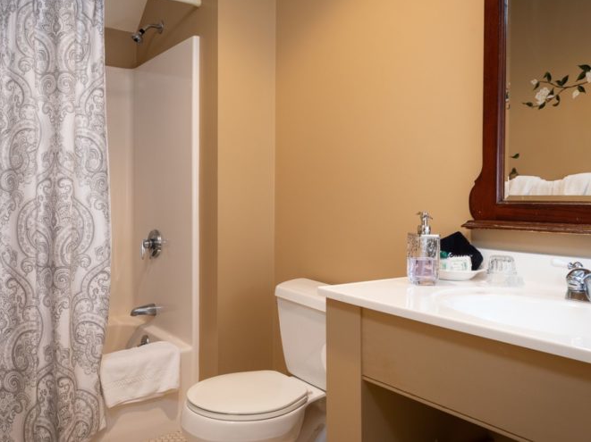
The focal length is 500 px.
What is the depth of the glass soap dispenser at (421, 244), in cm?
144.2
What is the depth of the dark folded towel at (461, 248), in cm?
152.2
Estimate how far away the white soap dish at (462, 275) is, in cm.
145.7
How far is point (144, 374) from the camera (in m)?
2.141
